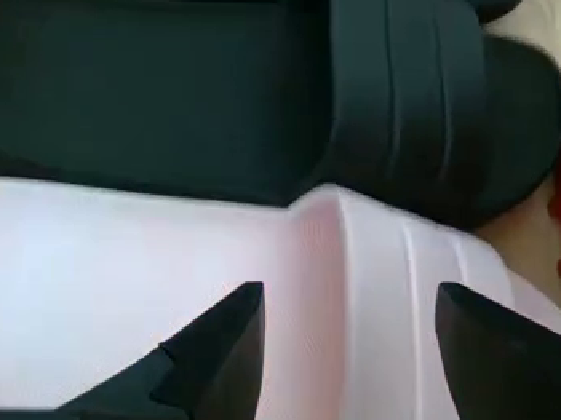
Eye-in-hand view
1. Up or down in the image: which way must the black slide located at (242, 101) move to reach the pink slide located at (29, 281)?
Down.
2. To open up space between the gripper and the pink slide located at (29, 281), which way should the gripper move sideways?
Right.
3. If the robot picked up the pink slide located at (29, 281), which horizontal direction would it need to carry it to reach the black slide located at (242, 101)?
Right.
